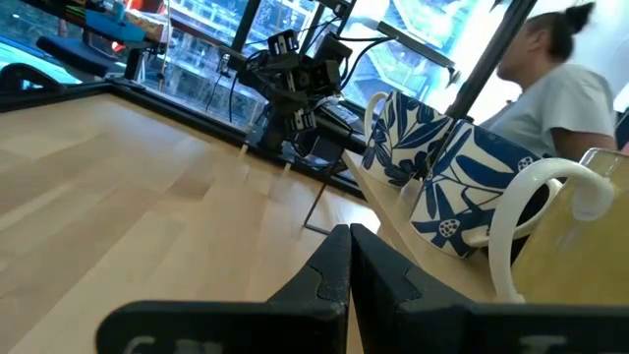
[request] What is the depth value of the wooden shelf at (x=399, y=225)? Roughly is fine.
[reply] 30cm.
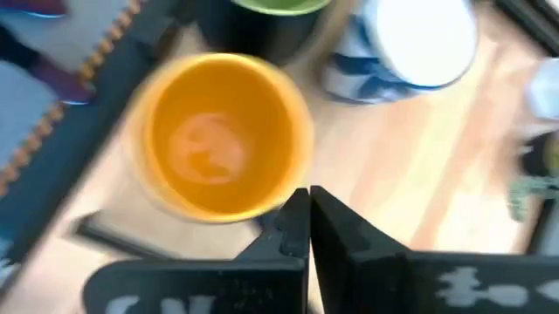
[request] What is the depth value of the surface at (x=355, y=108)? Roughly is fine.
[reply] 44cm.
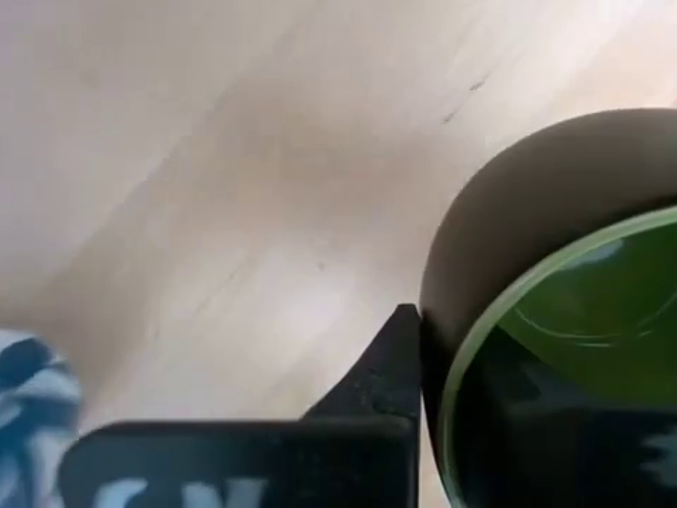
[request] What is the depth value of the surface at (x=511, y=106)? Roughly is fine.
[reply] 19cm.
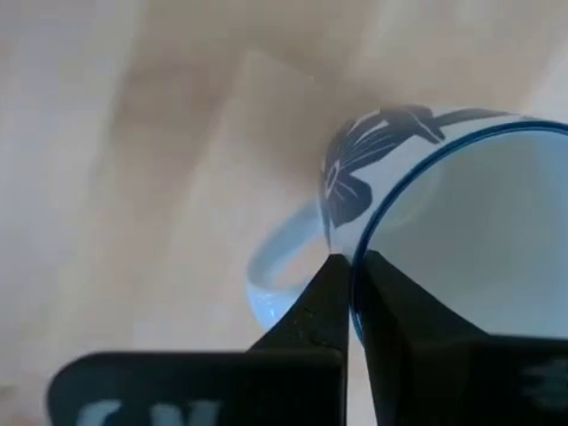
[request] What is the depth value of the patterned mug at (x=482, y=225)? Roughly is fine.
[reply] 14cm.
